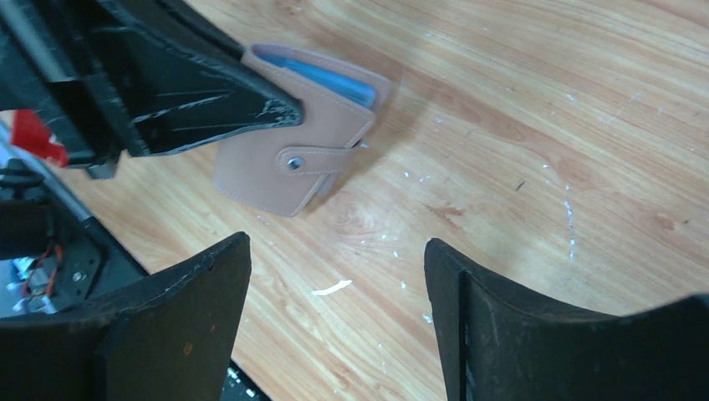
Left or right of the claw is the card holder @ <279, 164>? Left, judging by the image.
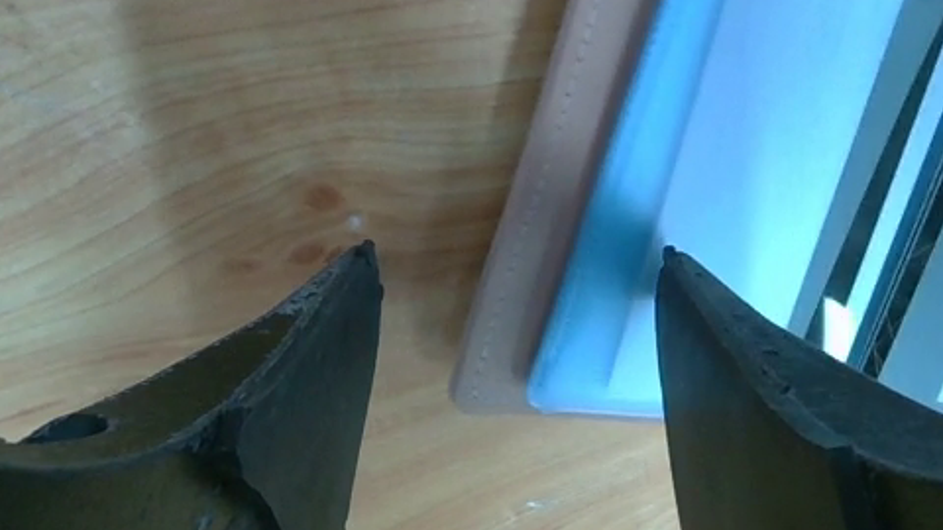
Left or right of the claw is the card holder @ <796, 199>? Right, judging by the image.
